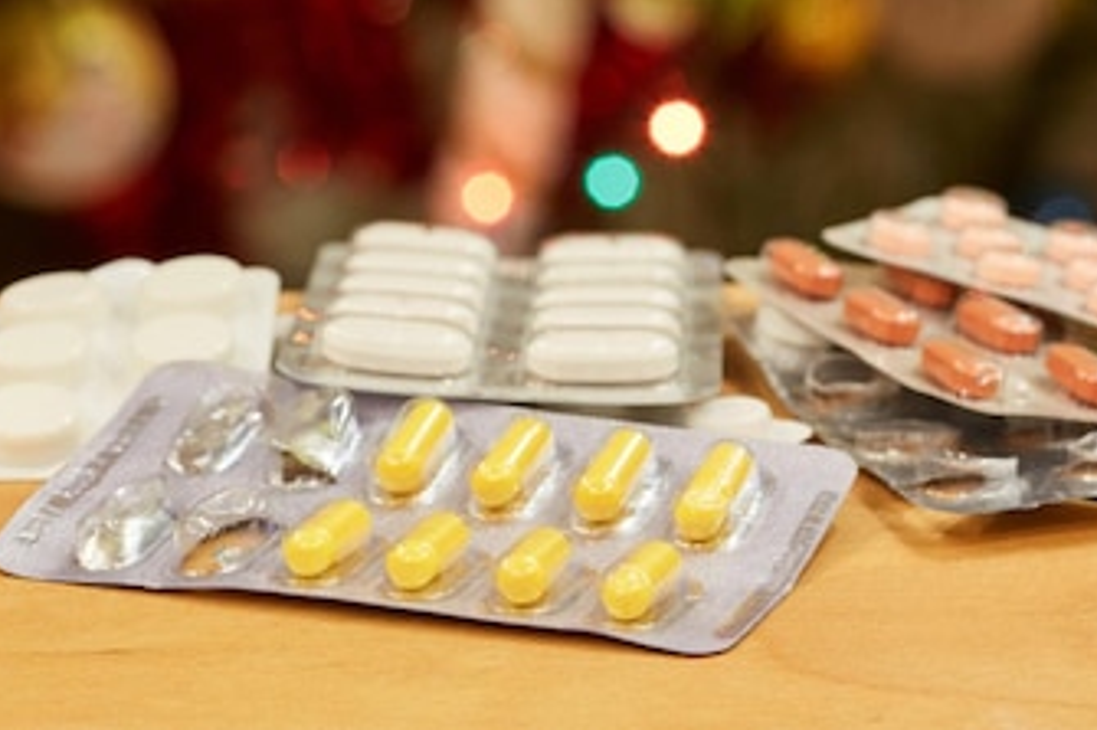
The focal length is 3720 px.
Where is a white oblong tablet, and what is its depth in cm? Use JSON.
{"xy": [600, 358], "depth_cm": 56.3}
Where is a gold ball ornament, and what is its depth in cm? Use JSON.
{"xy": [60, 103], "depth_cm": 86.3}
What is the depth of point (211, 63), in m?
0.899
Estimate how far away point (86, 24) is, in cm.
86.1
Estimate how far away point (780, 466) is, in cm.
54.2
